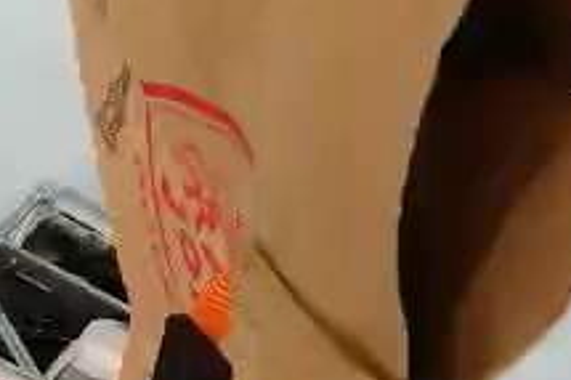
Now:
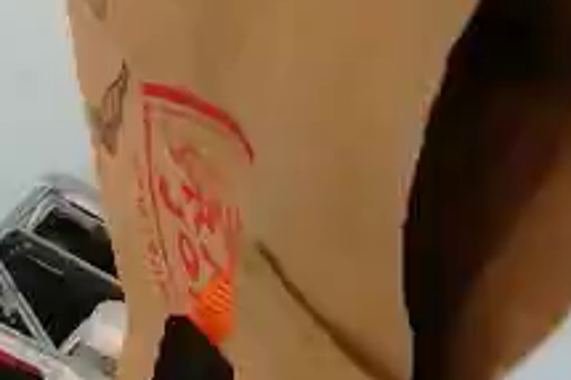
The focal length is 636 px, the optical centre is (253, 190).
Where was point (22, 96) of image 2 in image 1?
[12, 98]
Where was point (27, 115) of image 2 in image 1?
[18, 117]
